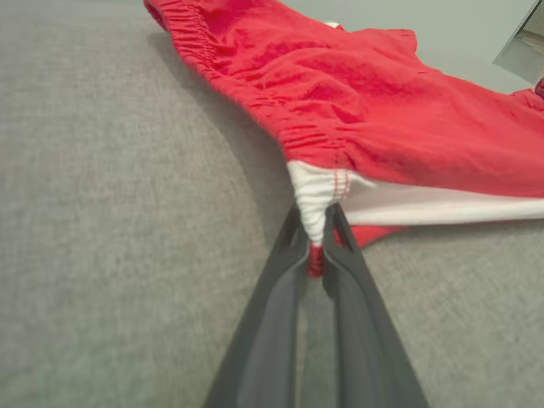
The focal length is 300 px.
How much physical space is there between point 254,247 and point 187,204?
27 millimetres

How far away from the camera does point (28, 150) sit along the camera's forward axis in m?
0.103

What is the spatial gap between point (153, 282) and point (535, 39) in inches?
169.74

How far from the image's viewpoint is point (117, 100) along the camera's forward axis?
129 mm

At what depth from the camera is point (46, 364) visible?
69 millimetres

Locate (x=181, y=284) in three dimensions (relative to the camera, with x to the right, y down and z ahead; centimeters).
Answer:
(-2.5, 2.2, 8.6)

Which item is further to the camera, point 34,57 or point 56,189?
point 34,57

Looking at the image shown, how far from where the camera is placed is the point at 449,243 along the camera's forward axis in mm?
120

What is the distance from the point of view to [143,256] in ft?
0.292

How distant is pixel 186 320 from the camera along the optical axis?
8.1 cm

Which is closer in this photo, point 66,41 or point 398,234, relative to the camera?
point 398,234

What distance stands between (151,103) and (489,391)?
0.546ft

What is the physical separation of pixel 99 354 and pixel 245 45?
0.500 ft

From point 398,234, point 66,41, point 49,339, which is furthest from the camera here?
point 66,41

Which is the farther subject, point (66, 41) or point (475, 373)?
point (66, 41)

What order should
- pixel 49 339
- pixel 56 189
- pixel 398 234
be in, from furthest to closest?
1. pixel 398 234
2. pixel 56 189
3. pixel 49 339

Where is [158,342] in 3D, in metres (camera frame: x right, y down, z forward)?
(-0.028, 0.034, 0.076)

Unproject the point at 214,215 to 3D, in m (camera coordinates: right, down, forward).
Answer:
(-0.019, 0.004, 0.103)

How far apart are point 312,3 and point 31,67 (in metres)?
0.619

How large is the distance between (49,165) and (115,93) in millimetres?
47

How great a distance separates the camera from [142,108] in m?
0.129

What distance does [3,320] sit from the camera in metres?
0.072

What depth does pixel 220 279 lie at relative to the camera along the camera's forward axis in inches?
3.52
